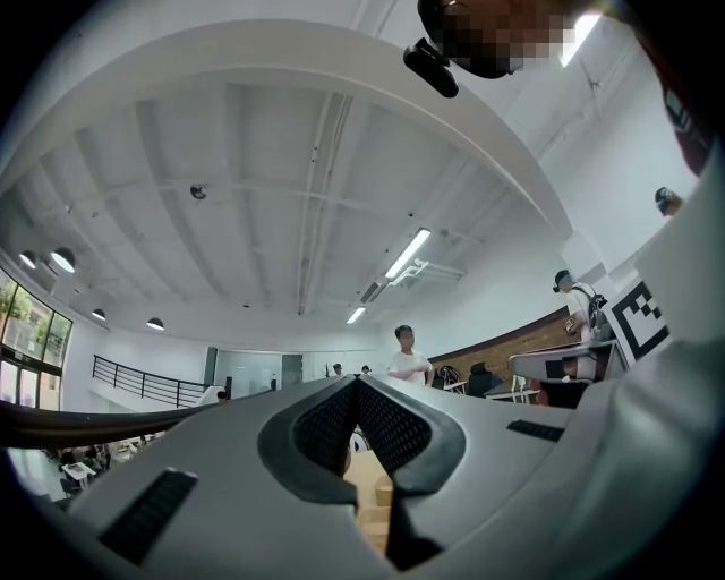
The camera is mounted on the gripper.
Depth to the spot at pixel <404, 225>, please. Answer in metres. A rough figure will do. Approx. 2.60 metres
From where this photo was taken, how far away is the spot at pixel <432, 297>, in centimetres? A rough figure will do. Approx. 367 centimetres
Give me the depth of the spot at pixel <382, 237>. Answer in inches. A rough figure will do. Approx. 110 inches
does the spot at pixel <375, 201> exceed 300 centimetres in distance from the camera No
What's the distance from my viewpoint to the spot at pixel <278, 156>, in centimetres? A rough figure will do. Approx. 159 centimetres
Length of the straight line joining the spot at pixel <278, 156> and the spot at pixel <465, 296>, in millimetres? Approx. 3624 millimetres
